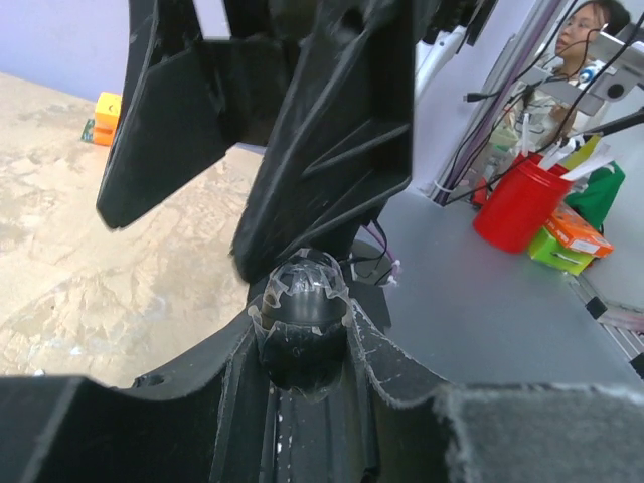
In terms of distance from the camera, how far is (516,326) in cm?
52.8

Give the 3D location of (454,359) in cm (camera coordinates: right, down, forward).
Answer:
(14.0, 12.8, 43.3)

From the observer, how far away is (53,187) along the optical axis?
1.409ft

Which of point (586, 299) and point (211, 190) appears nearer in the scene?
point (211, 190)

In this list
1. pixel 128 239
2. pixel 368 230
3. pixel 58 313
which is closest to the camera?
pixel 58 313

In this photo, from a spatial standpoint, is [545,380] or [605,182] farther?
[605,182]

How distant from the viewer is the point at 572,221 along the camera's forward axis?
2.333ft

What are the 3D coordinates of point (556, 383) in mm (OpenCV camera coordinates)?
(273, 166, 463)

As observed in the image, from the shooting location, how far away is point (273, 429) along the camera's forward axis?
305 millimetres

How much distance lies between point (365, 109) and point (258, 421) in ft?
0.353

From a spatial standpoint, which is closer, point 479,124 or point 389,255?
point 389,255

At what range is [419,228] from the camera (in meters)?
0.653

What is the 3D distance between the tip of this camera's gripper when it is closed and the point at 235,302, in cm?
26.5

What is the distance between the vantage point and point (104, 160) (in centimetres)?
50.3

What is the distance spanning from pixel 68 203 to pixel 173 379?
43.2 cm

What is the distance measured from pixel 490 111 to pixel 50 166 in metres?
0.656

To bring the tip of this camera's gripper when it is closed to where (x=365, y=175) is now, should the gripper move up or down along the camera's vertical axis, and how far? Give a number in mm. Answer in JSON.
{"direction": "up", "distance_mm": 51}

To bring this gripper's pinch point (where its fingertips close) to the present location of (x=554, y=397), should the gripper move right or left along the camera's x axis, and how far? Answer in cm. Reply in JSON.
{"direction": "right", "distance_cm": 2.8}

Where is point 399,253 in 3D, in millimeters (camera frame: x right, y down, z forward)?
(104, 12, 570)

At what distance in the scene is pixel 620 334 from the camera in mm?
615

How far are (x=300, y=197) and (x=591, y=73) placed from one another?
70.6 centimetres

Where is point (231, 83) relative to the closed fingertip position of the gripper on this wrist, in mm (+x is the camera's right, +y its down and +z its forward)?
(-36, -98, 30)

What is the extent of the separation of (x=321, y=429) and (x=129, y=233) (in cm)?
28.1

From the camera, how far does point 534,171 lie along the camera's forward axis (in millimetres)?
633

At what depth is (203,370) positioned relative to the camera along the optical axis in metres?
0.080

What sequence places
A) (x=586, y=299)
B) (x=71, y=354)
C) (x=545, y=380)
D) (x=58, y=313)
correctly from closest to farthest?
(x=71, y=354) → (x=58, y=313) → (x=545, y=380) → (x=586, y=299)

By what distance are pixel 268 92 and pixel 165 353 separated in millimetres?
245
